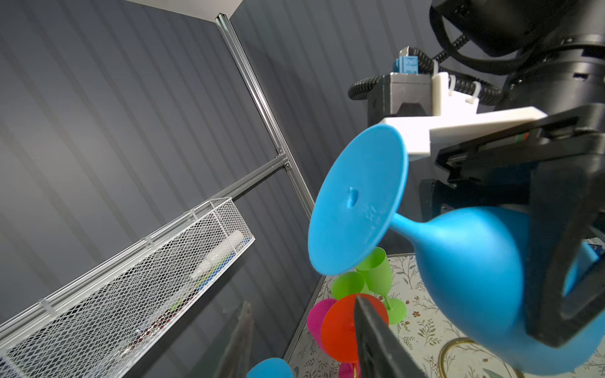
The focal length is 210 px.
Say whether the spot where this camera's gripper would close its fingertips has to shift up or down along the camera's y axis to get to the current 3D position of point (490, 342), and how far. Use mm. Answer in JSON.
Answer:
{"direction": "down", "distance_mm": 28}

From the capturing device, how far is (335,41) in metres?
0.610

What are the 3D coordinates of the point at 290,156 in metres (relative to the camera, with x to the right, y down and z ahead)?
(-0.049, -0.122, 0.830)

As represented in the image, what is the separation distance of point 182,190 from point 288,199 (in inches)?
15.37

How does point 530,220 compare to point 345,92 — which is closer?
point 530,220

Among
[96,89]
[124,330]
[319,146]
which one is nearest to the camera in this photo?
[124,330]

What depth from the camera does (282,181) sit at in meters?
0.809

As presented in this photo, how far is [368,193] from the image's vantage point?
0.099 m

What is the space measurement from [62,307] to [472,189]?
1.721ft

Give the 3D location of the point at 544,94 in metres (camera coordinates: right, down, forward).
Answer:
(0.149, -0.055, 0.130)

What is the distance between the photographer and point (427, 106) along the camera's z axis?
0.123 metres

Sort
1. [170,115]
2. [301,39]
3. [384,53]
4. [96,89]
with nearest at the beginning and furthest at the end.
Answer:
[96,89], [170,115], [384,53], [301,39]

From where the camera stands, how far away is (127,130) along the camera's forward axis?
1.450ft

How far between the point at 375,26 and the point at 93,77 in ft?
2.128

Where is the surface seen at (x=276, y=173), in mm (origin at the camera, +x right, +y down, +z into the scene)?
(-98, -56, 791)

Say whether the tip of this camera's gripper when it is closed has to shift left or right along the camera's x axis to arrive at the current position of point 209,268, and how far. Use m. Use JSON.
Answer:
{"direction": "left", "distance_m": 0.187}

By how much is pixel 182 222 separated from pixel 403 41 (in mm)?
679

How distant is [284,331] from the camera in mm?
653

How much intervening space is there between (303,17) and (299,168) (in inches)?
17.97

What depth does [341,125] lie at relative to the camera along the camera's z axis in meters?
0.702

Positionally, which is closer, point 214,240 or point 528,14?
point 528,14

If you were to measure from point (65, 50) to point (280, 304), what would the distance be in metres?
0.741

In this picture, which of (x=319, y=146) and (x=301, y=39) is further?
(x=319, y=146)

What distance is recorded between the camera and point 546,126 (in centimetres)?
11.0

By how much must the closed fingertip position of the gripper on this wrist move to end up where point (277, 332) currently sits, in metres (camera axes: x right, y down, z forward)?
(-0.075, 0.347, 0.536)

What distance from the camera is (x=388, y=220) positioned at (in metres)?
0.078

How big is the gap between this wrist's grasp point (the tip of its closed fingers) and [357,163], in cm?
7.5
